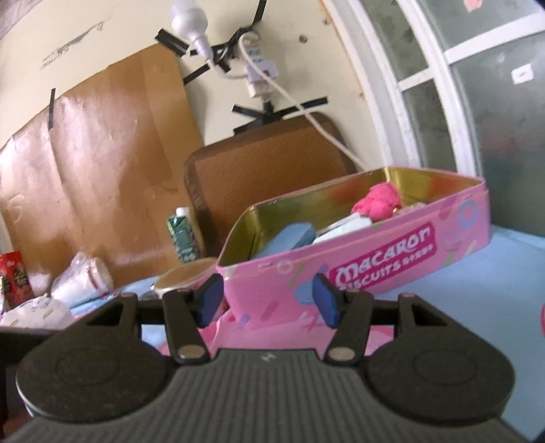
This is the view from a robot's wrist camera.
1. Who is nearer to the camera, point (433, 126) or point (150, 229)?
point (433, 126)
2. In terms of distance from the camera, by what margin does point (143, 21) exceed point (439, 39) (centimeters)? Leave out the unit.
20.6
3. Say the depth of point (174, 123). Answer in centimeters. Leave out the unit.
50.2
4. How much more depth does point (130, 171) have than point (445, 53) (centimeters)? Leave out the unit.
26.3
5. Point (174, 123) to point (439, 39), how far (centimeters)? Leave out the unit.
54.3
